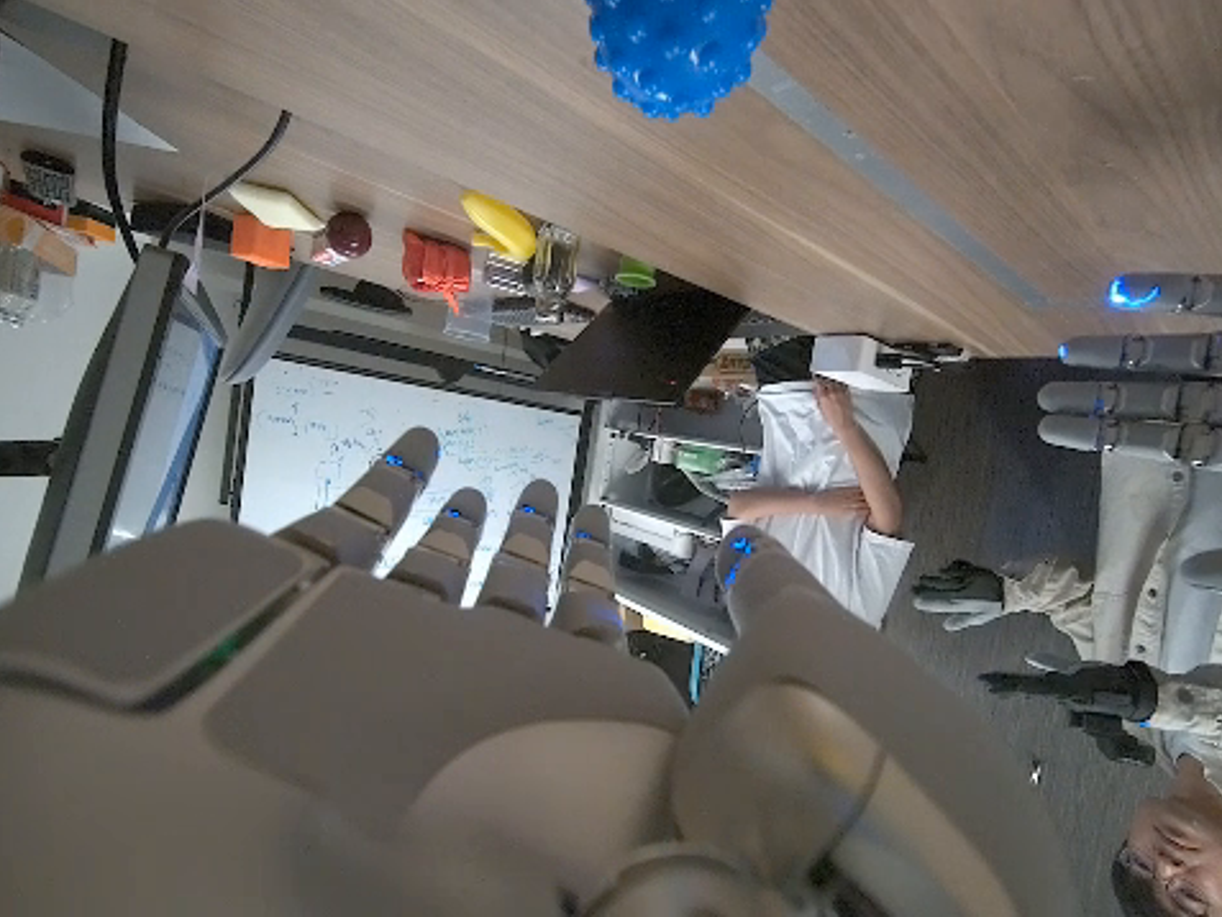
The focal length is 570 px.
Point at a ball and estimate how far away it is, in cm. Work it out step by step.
Location: (682, 49)
Endpoints: (595, 57), (751, 57)
Span in pixels = 751 - 595 = 156 px
Real span ≈ 5.1 cm
Distance from the camera = focal length * real span / span in pixels = 570 * 5.1 / 156 = 18.6 cm
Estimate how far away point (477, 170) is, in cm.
41.8
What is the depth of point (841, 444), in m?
1.64
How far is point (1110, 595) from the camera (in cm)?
118.8
